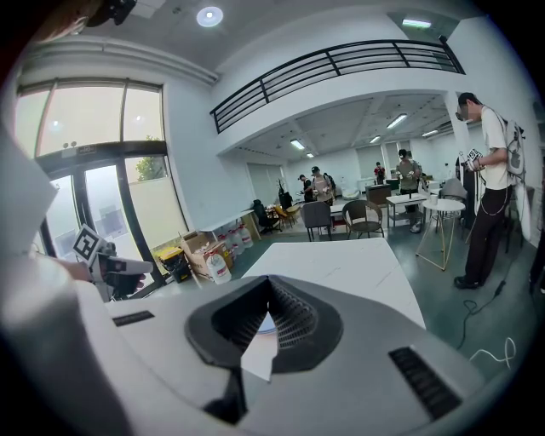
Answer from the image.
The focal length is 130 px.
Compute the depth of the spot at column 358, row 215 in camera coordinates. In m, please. 1.67 m
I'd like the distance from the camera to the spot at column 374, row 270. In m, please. 0.41 m
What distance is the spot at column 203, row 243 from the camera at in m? 2.16 m
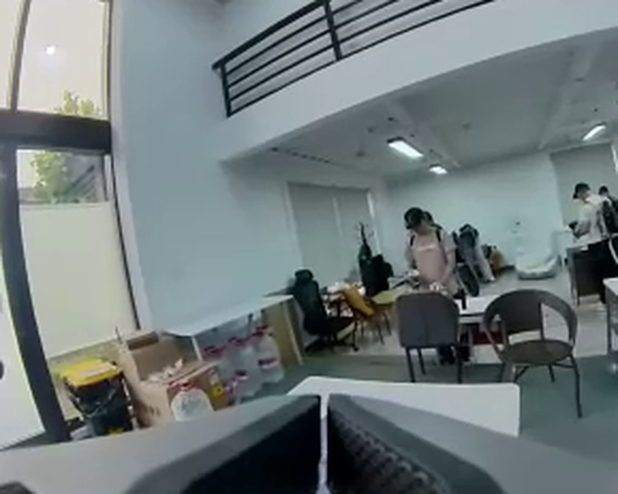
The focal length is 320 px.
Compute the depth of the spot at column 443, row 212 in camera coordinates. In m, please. 5.61 m
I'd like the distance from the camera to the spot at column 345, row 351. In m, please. 4.10 m
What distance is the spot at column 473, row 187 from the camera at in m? 5.20 m
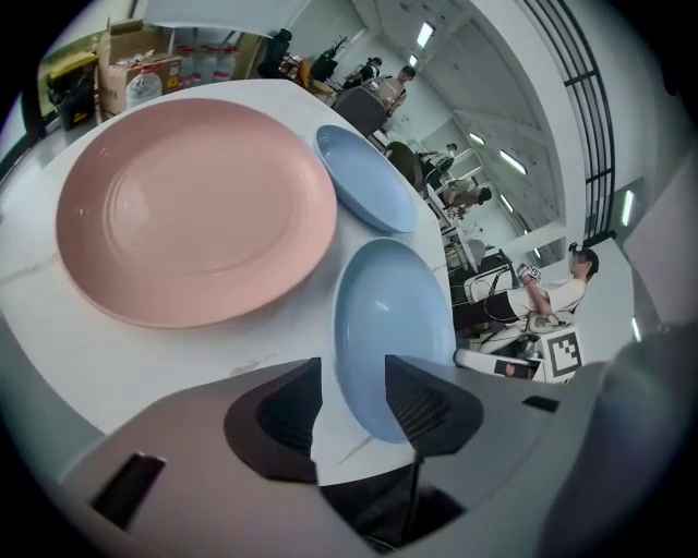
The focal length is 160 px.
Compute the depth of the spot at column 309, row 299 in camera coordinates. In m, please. 0.15 m
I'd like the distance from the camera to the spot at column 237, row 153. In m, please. 0.13 m
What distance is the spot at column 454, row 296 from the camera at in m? 2.31 m
